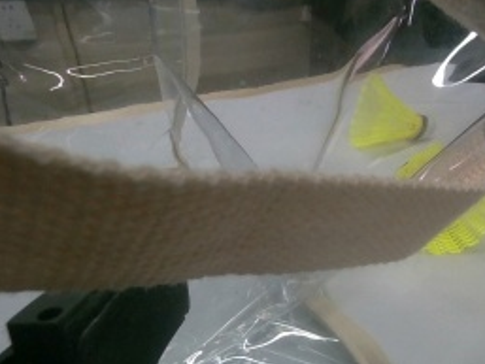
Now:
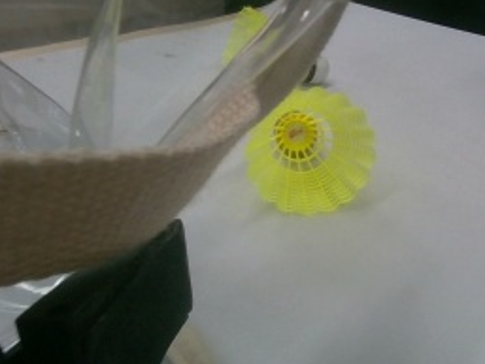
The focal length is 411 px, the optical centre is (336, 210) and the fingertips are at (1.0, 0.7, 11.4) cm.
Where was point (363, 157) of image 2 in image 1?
out of view
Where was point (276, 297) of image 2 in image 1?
[424, 319]
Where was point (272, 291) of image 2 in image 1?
[420, 314]
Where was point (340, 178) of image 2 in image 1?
[464, 224]
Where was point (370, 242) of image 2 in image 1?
out of view
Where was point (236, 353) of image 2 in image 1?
[401, 361]
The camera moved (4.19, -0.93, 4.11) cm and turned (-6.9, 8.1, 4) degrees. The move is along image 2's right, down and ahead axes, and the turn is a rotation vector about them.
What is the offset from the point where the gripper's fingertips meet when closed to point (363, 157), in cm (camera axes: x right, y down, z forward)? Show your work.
In image 1: out of view, so can't triangulate
Estimated depth ≈ 21.7 cm
Right of the camera = (x - centre x) · depth / focal length = (363 - 336) · 21.7 / 411 = 1.4 cm
Down from the camera = (y - centre y) · depth / focal length = (157 - 210) · 21.7 / 411 = -2.8 cm
Offset = (right, down, depth) - fingertips = (1.4, -2.8, 21.7) - (1.0, 0.7, 11.4) = (0.4, -3.5, 10.3) cm
Between the fingers? no
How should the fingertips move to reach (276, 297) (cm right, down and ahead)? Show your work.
In image 1: (424, 319)
Lens distortion: small
Without the rotation = (424, 319) rotated by (6.9, -8.1, -4) degrees = (369, 262)
Shift in x = 369 - 276 = 93 px
Pixels from centre = 369 - 336 = 33 px
Depth = (focal length · move right - pixels from centre · move ahead) / shift = (411 · 4.19 - 33 · 4.11) / 93 = (1722.09 - 135.63) / 93 = 1586.46 / 93 = 17.1 cm
Right of the camera = (x - centre x) · depth / focal length = (276 - 336) · 17.1 / 411 = -2.5 cm
Down from the camera = (y - centre y) · depth / focal length = (297 - 210) · 17.1 / 411 = 3.6 cm
Offset = (right, down, depth) - fingertips = (-2.5, 3.6, 17.1) - (1.0, 0.7, 11.4) = (-3.5, 2.9, 5.7) cm
Between the fingers? no
